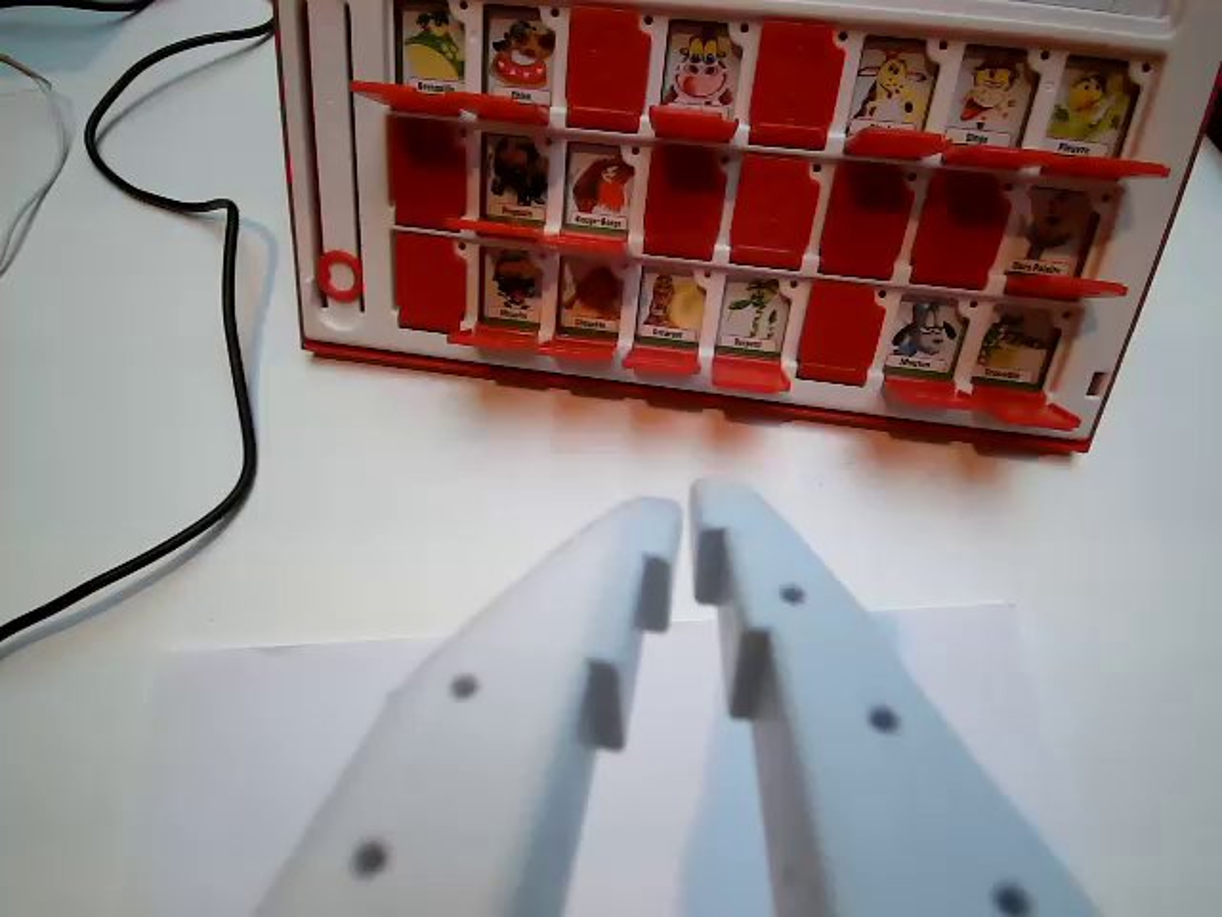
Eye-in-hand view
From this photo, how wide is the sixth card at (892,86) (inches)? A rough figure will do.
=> Approx. 1 in.
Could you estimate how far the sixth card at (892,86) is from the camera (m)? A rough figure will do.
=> Approx. 0.22 m.
